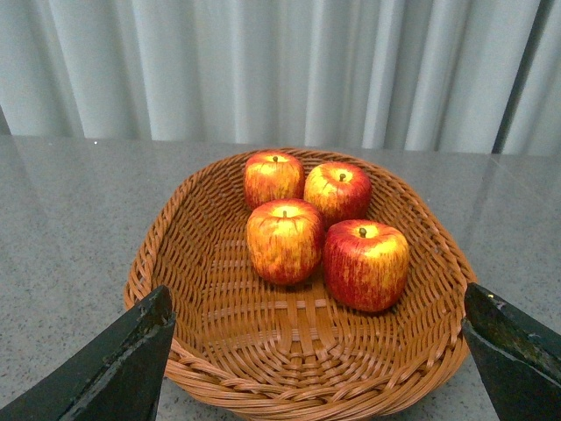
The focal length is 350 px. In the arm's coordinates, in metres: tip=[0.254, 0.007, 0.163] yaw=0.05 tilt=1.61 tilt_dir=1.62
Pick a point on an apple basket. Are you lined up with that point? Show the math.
Apple basket: at (261, 351)
Where the gripper would land if lowered vertically: below the image
Error right in the image: about -0.019 m
Error up in the image: about 0.090 m
Image right, in the arm's axes = (cos(yaw), sin(yaw)) = (cos(0.05), sin(0.05)) = (0.999, 0.050)
Image up, in the arm's axes = (-sin(yaw), cos(yaw)) = (-0.050, 0.999)
Move = error right * image right + error up * image up = -0.019 * (0.999, 0.050) + 0.090 * (-0.050, 0.999) = (-0.023, 0.089) m
New position = tip + move = (0.254, 0.007) + (-0.023, 0.089) = (0.231, 0.096) m
Distance to move = sqrt((-0.023)^2 + 0.089^2) = 0.092 m
Lined up (within 0.02 m)? 0.092 >= 0.02, so no
